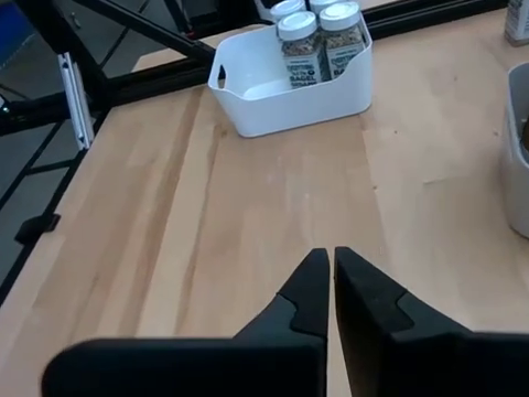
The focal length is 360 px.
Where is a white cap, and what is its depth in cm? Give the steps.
Pixel: (297, 25)
Edge pixels: (278, 30), (316, 22)
Apparent size = sqrt((316 - 278)**2 + (30 - 22)**2) = 39 px
True size ~ 4.4 cm
Distance from the camera = focal length * true size / apparent size = 360 * 4.4 / 39 = 40.6 cm
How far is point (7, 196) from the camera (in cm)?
209.6
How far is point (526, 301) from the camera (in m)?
0.257
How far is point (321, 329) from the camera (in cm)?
6.1
